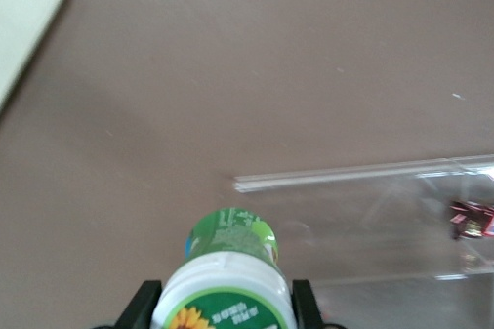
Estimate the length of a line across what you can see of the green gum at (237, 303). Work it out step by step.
Real span ≈ 4.7 cm
Opposite edges: (157, 303), (291, 303)
Apparent span = 291 - 157 = 134 px
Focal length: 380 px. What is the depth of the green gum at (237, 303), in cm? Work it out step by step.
Distance = focal length * real span / apparent span = 380 * 4.7 / 134 = 13.3 cm
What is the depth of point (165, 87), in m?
0.39
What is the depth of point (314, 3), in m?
0.37
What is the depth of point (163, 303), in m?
0.13
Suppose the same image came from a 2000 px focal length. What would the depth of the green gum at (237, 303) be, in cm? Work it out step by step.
Distance = focal length * real span / apparent span = 2000 * 4.7 / 134 = 70.1 cm
